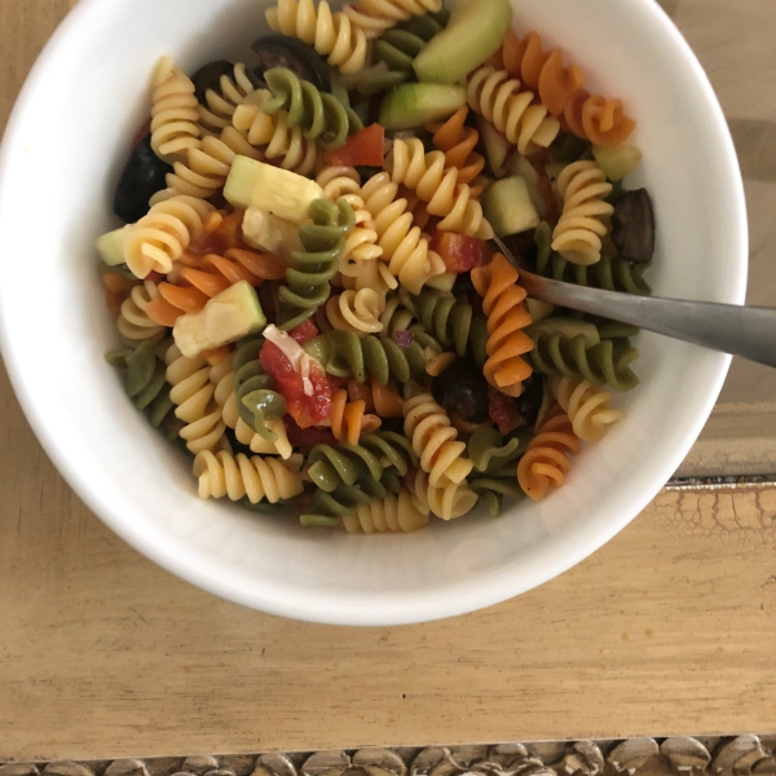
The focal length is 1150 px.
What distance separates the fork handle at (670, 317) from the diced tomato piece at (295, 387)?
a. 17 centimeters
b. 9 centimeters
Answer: b
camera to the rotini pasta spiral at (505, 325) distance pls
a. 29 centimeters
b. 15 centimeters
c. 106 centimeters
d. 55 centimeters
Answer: a
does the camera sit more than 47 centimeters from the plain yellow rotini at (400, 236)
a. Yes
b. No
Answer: b
